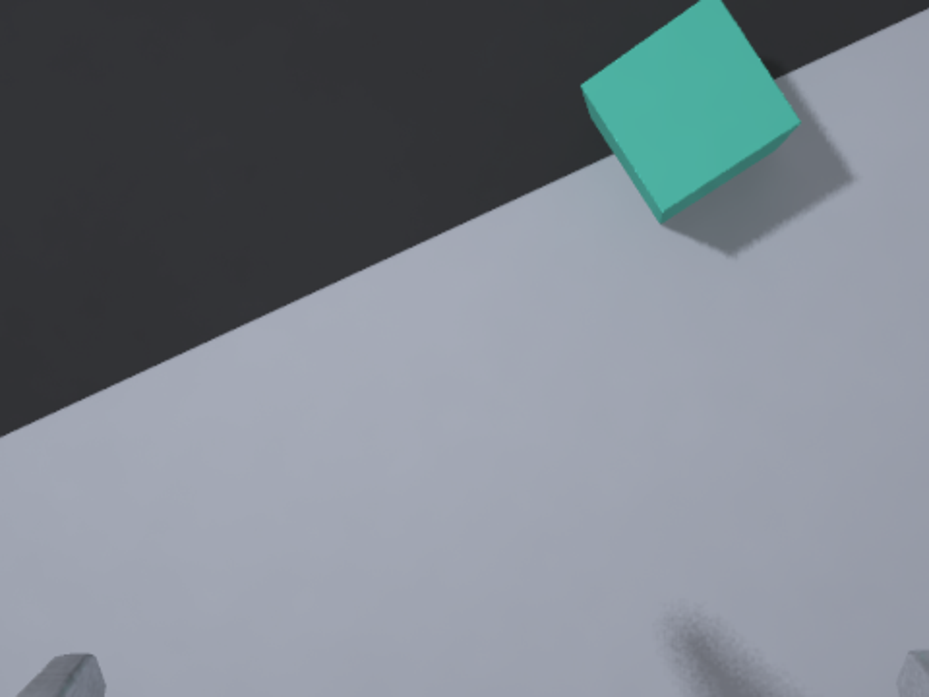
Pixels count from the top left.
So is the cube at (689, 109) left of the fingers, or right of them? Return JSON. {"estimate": "right"}
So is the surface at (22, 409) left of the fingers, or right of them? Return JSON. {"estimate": "left"}
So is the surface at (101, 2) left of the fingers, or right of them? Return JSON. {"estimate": "left"}
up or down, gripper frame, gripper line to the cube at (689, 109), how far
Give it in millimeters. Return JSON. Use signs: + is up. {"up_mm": 46}
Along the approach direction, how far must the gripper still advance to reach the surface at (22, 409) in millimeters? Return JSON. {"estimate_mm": 171}
